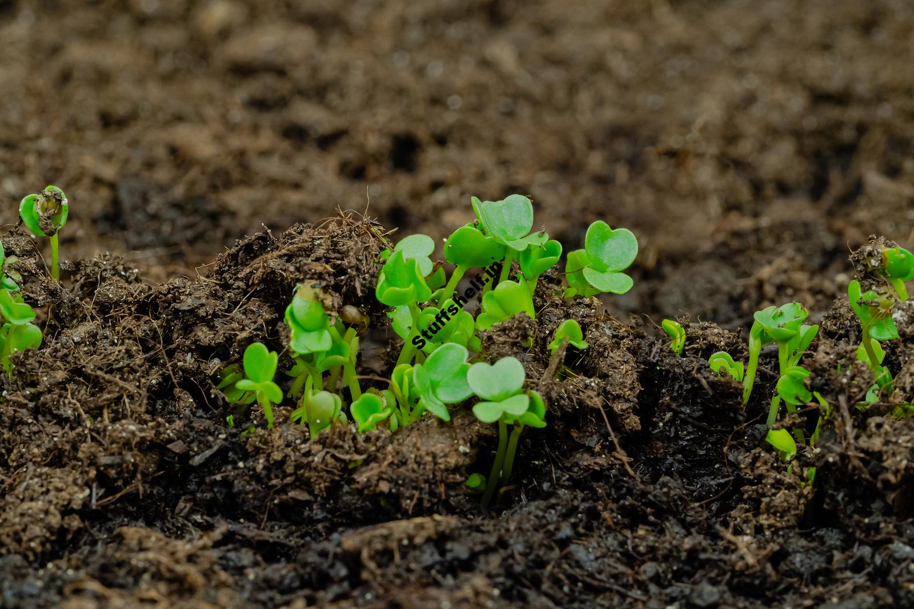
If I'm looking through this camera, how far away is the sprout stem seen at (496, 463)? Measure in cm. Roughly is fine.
26
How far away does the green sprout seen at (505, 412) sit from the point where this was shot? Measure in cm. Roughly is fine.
25
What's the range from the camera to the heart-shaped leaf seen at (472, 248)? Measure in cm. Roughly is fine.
27
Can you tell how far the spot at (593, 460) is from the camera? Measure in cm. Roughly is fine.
26
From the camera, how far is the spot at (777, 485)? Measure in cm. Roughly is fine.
26
